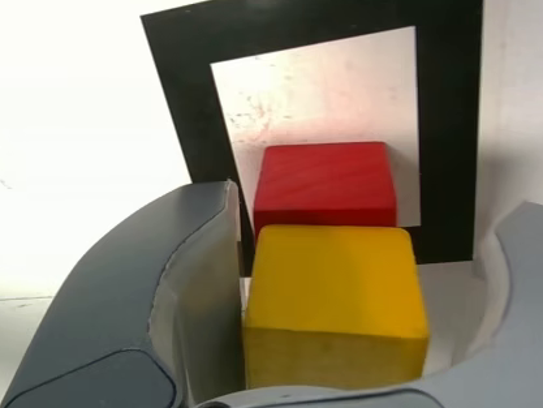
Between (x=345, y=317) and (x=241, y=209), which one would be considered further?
(x=241, y=209)

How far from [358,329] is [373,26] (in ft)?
0.291

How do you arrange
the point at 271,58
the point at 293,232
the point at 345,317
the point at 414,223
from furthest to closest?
the point at 414,223, the point at 271,58, the point at 293,232, the point at 345,317

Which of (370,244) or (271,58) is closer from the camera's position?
(370,244)

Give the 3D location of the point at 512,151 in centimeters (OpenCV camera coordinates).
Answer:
(7.6, -1.6, 16.9)

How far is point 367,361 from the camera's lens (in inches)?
4.49

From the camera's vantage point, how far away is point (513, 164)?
0.562 ft

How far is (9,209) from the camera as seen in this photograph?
0.202 metres

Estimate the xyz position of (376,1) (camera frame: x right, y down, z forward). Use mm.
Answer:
(29, -57, 149)

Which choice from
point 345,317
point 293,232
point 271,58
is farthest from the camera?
point 271,58

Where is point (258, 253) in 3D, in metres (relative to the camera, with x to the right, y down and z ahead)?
(-0.004, 0.013, 0.134)

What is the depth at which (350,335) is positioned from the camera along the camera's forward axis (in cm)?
11.2

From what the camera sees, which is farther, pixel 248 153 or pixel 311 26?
pixel 248 153

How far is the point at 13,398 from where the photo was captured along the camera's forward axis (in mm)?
66

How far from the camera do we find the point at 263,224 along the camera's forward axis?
0.481 ft

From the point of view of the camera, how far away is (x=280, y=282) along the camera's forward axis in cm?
12.5

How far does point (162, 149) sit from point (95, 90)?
30mm

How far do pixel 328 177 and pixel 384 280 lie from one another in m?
0.043

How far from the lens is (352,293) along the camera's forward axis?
0.120 m

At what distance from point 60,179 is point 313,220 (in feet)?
0.347

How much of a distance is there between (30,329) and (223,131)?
0.152 metres

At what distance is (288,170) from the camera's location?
161 millimetres

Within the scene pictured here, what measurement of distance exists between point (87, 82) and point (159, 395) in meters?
0.132
